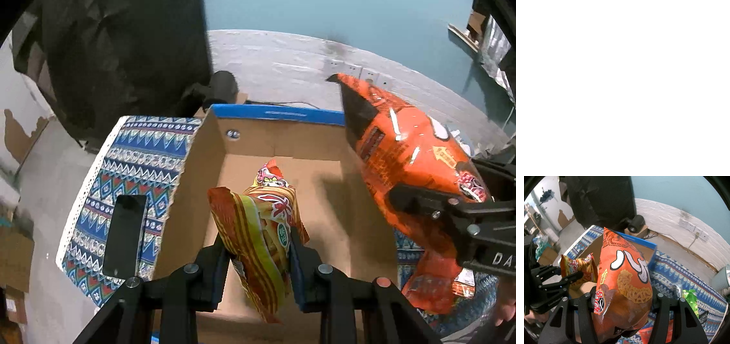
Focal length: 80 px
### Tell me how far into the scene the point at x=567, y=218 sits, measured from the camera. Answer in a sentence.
The picture puts the point at x=567, y=218 at a depth of 162.3 centimetres.

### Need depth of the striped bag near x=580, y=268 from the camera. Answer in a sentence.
The picture puts the striped bag near x=580, y=268 at a depth of 15.7 centimetres.

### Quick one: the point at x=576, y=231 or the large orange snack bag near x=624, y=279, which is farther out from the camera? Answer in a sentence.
When the large orange snack bag near x=624, y=279 and the point at x=576, y=231 are compared by camera distance, the farther is the point at x=576, y=231.

